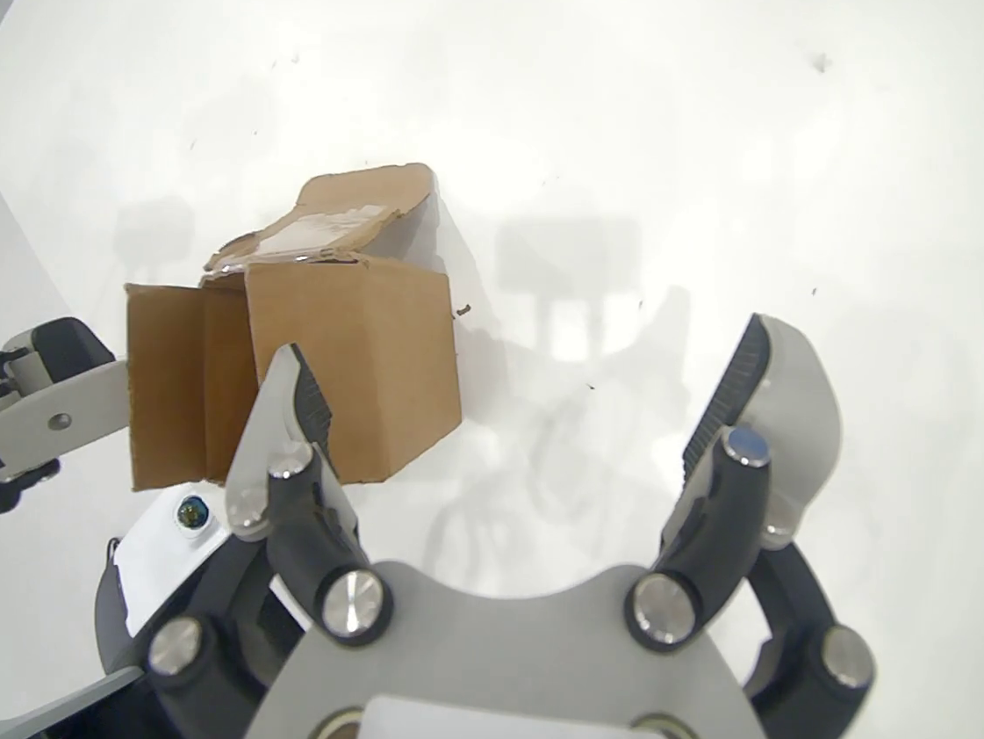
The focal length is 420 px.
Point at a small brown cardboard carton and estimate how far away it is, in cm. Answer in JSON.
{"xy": [339, 319], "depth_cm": 14.5}
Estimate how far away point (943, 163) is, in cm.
18.2
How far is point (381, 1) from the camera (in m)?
0.234
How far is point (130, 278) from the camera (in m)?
0.270
